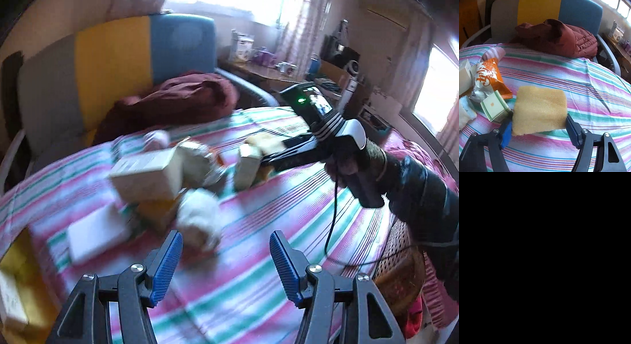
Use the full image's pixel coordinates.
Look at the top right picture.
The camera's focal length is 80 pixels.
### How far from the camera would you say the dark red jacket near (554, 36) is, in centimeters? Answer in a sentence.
Along the camera's viewing axis, the dark red jacket near (554, 36) is 16.7 centimeters out.

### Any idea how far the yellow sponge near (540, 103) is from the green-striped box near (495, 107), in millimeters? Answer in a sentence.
A string stretched from the yellow sponge near (540, 103) to the green-striped box near (495, 107) would measure 58 millimeters.

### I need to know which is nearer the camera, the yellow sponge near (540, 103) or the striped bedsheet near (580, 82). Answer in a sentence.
In the depth comparison of the yellow sponge near (540, 103) and the striped bedsheet near (580, 82), the closer one is the yellow sponge.

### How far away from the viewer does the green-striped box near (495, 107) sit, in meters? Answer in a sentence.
The green-striped box near (495, 107) is at a depth of 0.080 meters.

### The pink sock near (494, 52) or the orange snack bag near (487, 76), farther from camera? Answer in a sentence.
Seen from the camera, of the pink sock near (494, 52) and the orange snack bag near (487, 76) the further one is the pink sock.

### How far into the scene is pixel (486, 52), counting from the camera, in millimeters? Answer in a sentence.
Relative to the camera, pixel (486, 52) sits at a depth of 160 millimeters.

